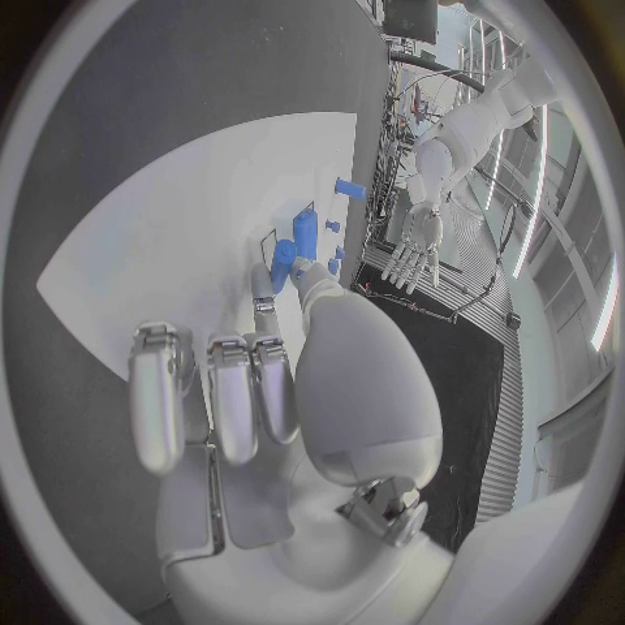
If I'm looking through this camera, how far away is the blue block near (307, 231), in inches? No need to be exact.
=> About 6 inches.
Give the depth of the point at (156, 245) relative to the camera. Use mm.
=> Depth: 69 millimeters.
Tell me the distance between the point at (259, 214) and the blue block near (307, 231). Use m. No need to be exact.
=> Just about 0.05 meters.
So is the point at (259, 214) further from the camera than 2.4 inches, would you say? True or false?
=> true
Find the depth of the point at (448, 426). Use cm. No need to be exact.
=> I'd say 78 centimeters.
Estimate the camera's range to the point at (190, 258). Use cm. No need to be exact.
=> Roughly 9 centimeters from the viewpoint.
